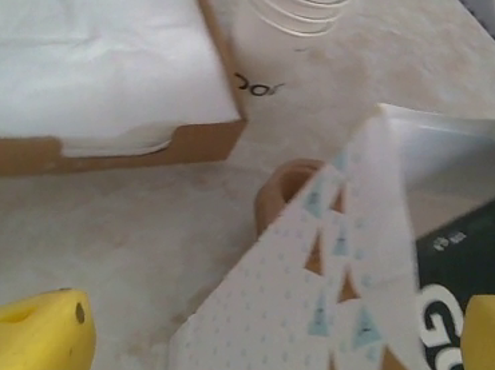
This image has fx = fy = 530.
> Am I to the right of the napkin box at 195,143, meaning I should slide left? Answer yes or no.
yes
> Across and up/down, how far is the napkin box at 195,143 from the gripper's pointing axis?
left by 67 millimeters, then down by 127 millimeters
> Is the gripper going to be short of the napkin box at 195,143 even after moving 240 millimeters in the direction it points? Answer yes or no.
yes
